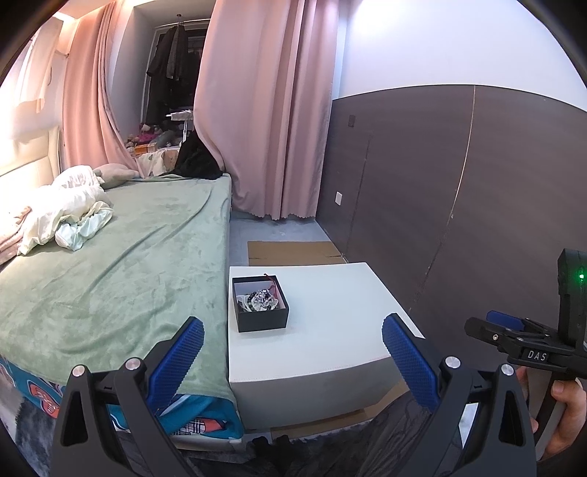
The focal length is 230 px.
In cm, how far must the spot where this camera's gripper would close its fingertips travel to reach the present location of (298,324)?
38.2

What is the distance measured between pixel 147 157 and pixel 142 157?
0.055m

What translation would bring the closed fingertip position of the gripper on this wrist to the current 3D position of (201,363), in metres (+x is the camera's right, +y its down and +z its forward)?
(-0.173, 0.177, 0.232)

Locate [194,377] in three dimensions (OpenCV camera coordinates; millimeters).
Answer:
(-179, 228, 331)

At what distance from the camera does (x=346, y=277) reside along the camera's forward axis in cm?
66.6

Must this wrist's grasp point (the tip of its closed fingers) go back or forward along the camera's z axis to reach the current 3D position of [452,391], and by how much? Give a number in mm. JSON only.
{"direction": "back", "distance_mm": 80}

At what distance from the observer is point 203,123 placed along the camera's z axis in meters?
1.408

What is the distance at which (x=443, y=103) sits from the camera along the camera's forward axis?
0.637m

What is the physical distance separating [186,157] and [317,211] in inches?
51.96

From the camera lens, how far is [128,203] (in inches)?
41.29

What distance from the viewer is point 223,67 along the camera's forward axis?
4.134ft

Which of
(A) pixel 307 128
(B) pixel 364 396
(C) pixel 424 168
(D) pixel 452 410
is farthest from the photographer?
(A) pixel 307 128

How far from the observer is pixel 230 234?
71.02 inches

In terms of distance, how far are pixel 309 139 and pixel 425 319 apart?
62.93 inches

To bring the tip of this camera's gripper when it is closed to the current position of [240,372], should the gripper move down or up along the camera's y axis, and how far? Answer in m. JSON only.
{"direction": "down", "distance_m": 0.185}

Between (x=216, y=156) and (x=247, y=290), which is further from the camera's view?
(x=216, y=156)

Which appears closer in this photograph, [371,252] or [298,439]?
[298,439]

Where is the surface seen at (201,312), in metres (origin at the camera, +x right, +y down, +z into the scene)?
(-0.211, 0.142, 0.477)

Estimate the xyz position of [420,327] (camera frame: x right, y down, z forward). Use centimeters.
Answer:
(58.1, 34.7, 86.8)

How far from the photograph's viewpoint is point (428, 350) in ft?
0.251

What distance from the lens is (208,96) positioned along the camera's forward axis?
1.324m

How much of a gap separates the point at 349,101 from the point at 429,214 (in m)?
1.157

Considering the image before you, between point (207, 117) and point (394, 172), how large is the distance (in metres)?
1.372

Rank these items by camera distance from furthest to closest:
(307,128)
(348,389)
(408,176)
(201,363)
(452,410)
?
1. (307,128)
2. (408,176)
3. (348,389)
4. (201,363)
5. (452,410)

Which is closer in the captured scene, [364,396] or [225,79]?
[364,396]

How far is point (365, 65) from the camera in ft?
4.018

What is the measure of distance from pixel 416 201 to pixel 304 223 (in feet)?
4.366
